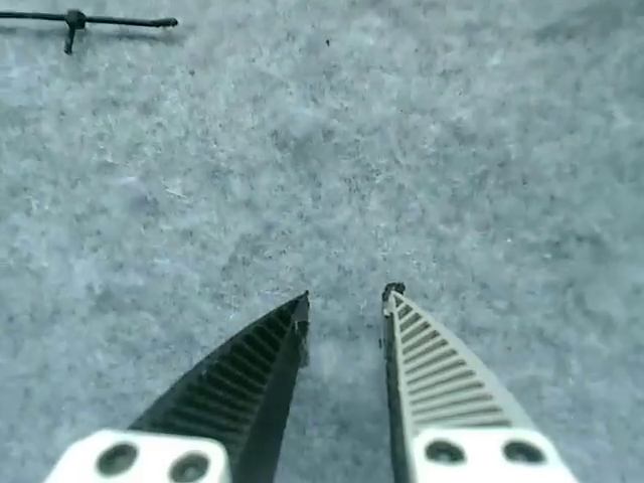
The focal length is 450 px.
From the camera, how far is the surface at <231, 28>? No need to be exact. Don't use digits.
one hundred forty-two millimetres
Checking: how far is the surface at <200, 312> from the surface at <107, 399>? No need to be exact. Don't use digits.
forty millimetres
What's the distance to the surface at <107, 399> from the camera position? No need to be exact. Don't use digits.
one hundred forty millimetres
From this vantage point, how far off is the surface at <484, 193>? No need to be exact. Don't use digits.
one hundred twenty-nine millimetres
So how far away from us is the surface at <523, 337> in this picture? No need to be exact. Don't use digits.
one hundred twenty-six millimetres
